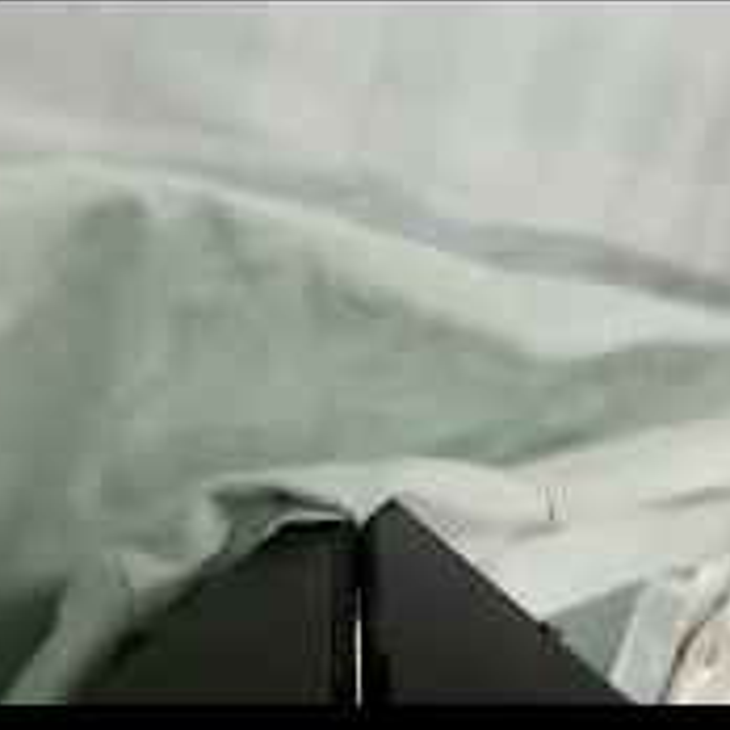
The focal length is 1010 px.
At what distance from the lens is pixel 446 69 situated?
10.95 inches

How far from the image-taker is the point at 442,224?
0.304 m

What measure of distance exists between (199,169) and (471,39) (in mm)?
99

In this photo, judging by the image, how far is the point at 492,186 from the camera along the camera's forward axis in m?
0.316

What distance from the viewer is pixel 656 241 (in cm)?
42.6

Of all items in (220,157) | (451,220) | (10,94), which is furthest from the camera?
(451,220)

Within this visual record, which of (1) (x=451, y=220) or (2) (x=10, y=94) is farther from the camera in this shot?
(1) (x=451, y=220)

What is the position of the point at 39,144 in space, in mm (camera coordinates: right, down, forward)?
(-62, -42, 194)

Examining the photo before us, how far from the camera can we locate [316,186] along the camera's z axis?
25.6cm

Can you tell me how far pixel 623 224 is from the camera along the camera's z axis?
1.297 feet

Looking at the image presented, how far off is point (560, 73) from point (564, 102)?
11 mm

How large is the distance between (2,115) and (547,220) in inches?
8.22

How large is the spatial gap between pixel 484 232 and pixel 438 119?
0.166 feet

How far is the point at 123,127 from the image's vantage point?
0.678 feet

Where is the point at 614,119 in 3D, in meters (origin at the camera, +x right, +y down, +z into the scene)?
(0.089, -0.088, 0.359)

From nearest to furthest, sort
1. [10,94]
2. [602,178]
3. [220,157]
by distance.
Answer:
[10,94] < [220,157] < [602,178]

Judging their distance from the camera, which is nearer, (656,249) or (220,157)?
(220,157)

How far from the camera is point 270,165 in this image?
0.791 ft

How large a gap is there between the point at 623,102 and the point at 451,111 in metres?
0.102

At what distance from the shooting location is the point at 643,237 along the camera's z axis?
16.35 inches

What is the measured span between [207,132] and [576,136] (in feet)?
0.536

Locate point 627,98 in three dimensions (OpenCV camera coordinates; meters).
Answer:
(0.094, -0.096, 0.361)

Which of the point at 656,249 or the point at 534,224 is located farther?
the point at 656,249
